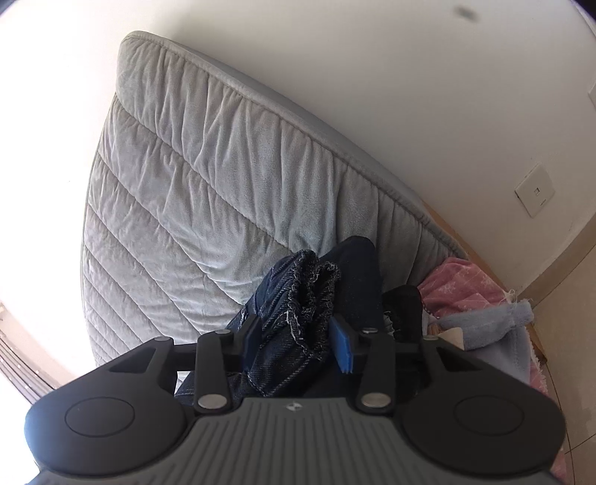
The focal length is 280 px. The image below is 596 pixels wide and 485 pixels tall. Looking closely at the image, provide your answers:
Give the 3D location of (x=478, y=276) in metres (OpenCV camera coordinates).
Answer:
(0.214, 0.027, 0.270)

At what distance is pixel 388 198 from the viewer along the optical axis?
290 millimetres

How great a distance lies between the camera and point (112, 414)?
0.044m

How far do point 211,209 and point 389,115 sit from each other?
0.304 m

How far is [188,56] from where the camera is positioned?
0.972 ft

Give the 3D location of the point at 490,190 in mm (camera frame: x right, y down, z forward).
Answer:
(344, -109, 388)

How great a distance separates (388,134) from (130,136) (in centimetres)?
41.9

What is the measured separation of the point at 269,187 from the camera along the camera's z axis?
31.6 centimetres

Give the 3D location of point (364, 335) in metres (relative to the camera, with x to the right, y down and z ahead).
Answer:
(0.025, 0.030, 0.095)

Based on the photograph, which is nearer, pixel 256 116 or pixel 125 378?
pixel 125 378

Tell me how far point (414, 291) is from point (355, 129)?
27.2 centimetres

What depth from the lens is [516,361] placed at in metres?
0.183

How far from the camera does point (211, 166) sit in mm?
340

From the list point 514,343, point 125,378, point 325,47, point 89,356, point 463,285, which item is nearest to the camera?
point 125,378

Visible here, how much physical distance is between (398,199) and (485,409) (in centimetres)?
27.2

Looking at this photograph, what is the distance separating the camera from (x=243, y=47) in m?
0.356

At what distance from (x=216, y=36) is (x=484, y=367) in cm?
52.6

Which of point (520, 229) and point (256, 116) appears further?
point (520, 229)

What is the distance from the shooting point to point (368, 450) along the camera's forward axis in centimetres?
4.1

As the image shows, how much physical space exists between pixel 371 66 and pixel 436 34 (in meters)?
0.124

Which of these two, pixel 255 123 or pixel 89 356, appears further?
pixel 89 356

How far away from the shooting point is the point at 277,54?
35.6cm

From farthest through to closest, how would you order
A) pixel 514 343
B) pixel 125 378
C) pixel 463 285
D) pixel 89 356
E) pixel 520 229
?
pixel 89 356 > pixel 520 229 > pixel 463 285 > pixel 514 343 > pixel 125 378
